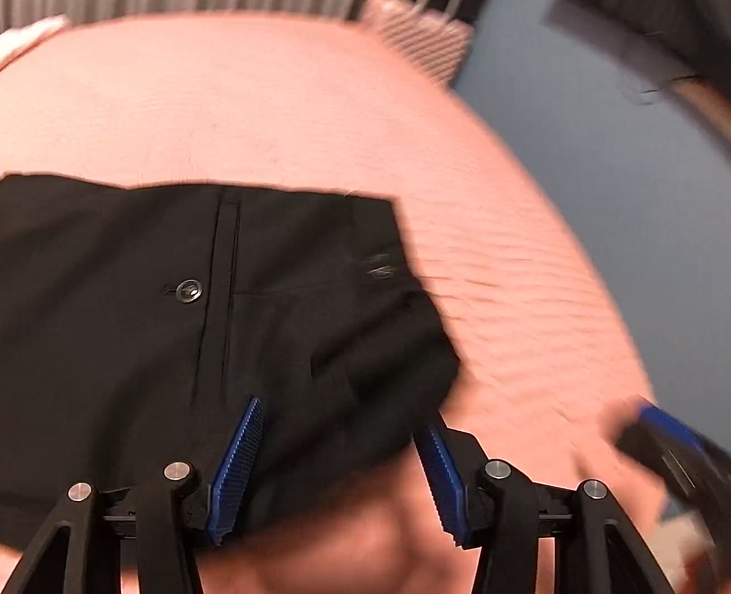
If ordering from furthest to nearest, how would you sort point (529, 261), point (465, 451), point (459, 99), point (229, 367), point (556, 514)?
1. point (459, 99)
2. point (529, 261)
3. point (229, 367)
4. point (465, 451)
5. point (556, 514)

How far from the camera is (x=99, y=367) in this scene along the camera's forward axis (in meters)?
0.129

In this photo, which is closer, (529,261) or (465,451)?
(465,451)

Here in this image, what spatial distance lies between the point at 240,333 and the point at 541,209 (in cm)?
45.7

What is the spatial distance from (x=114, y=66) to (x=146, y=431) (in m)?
0.597

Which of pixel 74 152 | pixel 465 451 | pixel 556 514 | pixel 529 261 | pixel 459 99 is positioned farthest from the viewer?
pixel 459 99

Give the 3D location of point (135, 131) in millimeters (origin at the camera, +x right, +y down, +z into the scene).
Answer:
(-231, -177, 269)

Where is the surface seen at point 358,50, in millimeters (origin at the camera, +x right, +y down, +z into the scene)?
(-3, -597, 682)

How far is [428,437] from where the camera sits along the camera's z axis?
0.322ft

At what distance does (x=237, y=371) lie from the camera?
0.509 feet

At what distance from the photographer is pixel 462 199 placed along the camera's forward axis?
369mm

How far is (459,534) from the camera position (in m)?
0.063

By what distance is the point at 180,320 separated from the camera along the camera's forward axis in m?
0.161

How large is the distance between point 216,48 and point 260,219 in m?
0.535

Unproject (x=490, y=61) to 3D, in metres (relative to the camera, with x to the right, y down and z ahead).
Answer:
(0.512, -0.931, 1.066)

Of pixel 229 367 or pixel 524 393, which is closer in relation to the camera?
pixel 229 367

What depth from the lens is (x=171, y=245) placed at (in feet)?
0.614

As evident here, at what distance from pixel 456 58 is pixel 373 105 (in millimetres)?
1021

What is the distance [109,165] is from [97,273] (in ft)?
0.481

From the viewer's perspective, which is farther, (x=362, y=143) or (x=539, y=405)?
(x=362, y=143)

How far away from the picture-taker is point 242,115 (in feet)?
1.093

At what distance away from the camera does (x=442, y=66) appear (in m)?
1.150

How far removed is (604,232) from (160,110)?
3.357 ft
